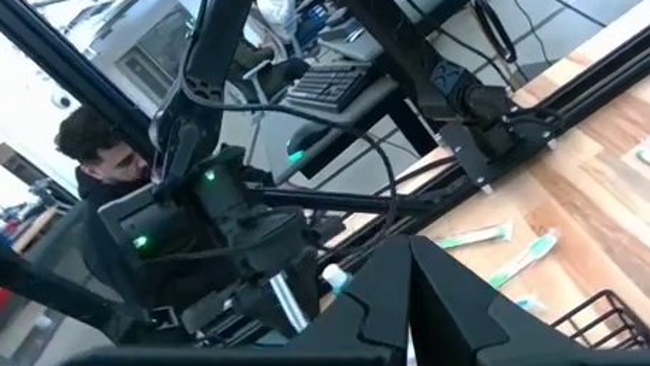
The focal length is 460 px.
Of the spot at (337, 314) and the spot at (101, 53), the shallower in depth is the spot at (337, 314).
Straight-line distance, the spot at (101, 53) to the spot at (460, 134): 4921 millimeters.
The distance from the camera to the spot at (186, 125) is 439 millimeters.
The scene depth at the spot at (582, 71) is 675 millimeters.
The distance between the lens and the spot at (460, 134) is 730 millimeters.
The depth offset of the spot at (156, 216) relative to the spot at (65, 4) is -3961 millimeters.
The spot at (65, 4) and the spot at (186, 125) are 4838 millimeters apart.
